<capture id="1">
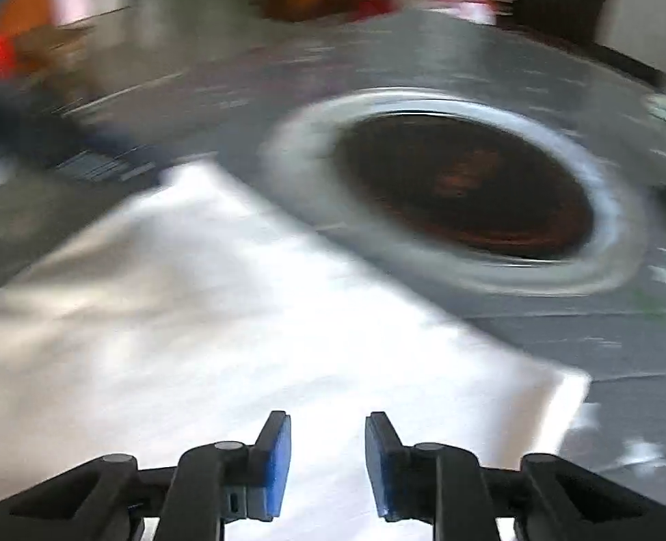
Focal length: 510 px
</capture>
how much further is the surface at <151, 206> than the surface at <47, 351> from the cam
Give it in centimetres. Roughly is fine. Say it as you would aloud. Nine centimetres
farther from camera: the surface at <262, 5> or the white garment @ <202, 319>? The surface at <262, 5>
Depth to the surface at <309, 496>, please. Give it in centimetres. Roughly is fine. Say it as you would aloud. Eighteen centimetres
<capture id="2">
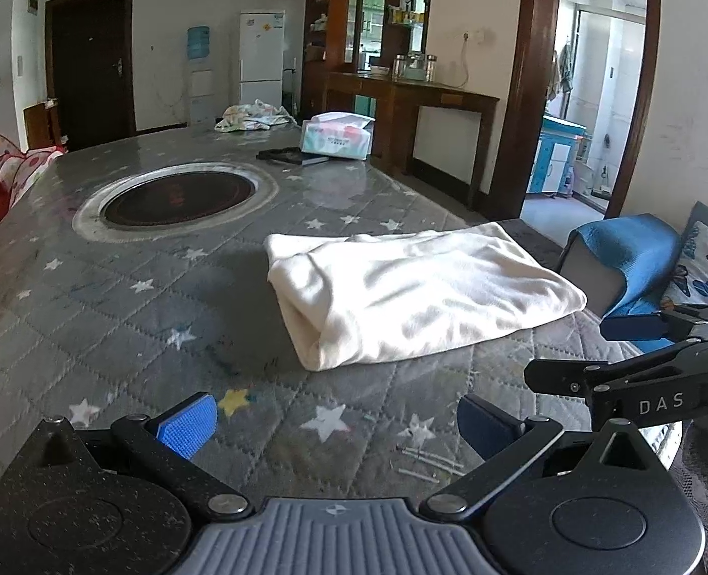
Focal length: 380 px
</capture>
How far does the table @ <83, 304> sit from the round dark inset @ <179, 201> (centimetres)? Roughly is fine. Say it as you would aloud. Twenty-five centimetres
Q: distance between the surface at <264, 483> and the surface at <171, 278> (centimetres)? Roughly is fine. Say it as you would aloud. Twenty-two centimetres
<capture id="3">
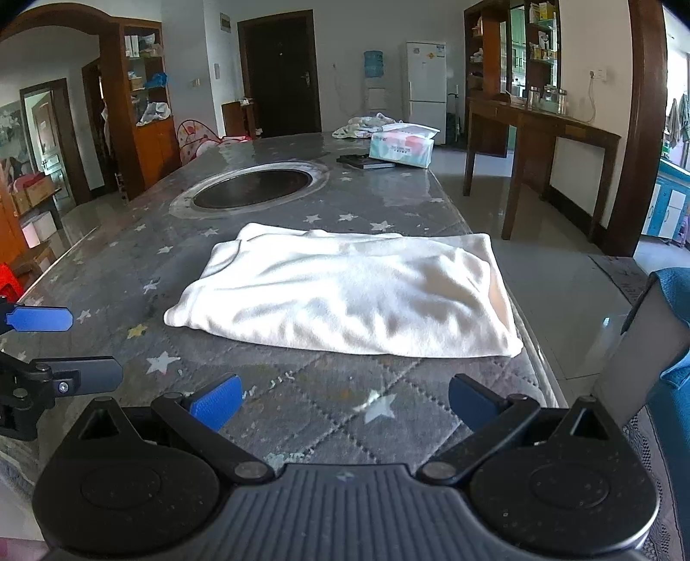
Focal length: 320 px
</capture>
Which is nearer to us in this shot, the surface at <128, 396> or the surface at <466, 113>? The surface at <128, 396>
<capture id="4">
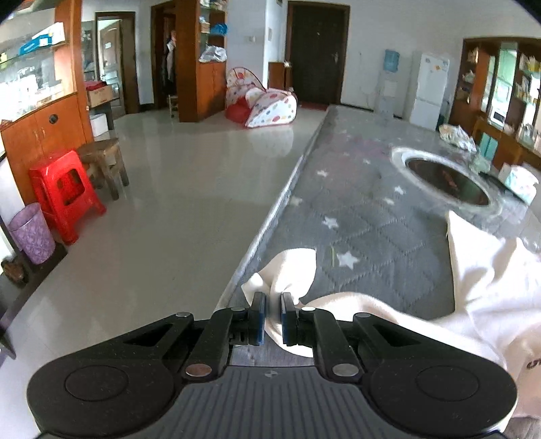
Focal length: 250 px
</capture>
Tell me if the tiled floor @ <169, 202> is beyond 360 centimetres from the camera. No
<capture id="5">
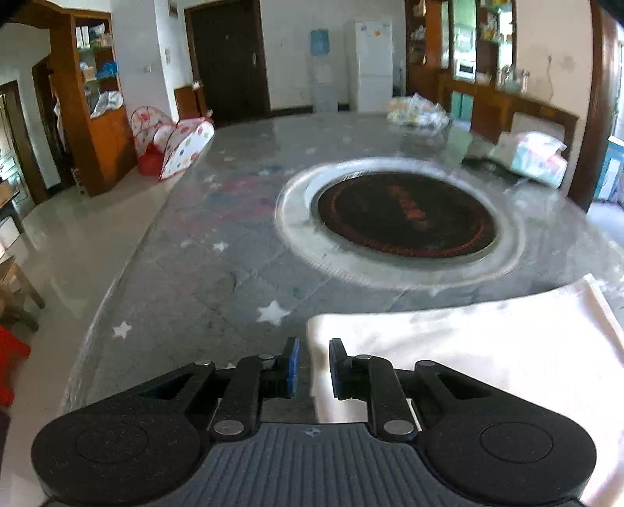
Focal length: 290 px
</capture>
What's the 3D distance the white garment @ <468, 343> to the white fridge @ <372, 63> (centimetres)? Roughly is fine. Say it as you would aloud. Three hundred ninety-four centimetres
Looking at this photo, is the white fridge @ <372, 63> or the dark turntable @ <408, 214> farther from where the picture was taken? The white fridge
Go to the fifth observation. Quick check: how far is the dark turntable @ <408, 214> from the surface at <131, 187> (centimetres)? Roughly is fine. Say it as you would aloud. Two hundred eighty-seven centimetres
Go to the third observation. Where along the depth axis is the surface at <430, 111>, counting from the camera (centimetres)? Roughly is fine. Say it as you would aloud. Three hundred forty centimetres
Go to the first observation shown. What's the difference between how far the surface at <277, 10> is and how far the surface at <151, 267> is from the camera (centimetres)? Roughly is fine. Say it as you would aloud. Two hundred eighty-three centimetres
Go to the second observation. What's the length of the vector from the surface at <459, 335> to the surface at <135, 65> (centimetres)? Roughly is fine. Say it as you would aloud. Four hundred fifty-five centimetres
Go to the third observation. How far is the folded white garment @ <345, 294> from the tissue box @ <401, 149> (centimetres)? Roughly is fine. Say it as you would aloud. Forty-four centimetres
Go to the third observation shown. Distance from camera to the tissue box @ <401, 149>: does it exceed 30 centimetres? Yes
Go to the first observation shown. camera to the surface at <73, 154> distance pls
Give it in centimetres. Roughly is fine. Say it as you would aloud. Twenty centimetres
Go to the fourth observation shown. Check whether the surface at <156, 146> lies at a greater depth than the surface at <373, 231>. Yes
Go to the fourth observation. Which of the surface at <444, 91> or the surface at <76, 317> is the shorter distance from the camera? The surface at <76, 317>
